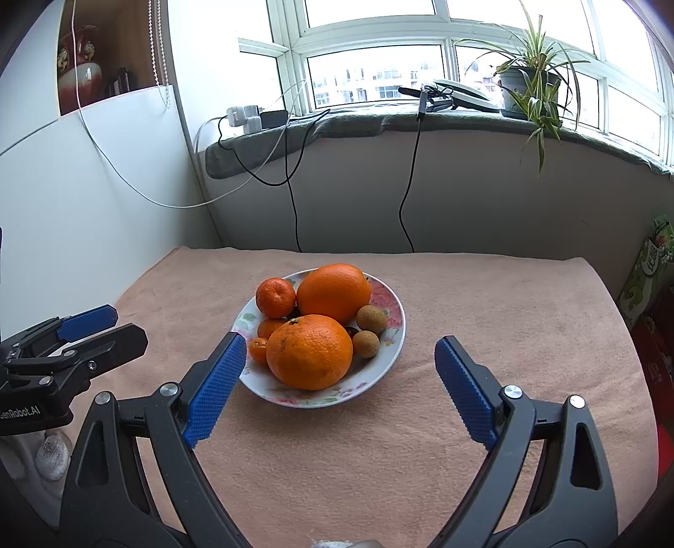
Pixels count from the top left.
**Question:** Does point <459, 455> lie farther from the camera than the cloth at pixel <485, 295>?
**Answer:** No

**Question:** Does point <387, 114> lie farther from the camera than the floral plate at pixel <390, 337>?
**Answer:** Yes

**Question:** Does point <333, 96> lie farther from the camera than point <506, 400>?
**Answer:** Yes

**Question:** Does point <416, 407> lie farther from the camera than point <327, 476>?
**Answer:** Yes

**Question:** Range to point <286, 278>?
**Answer:** 318 mm

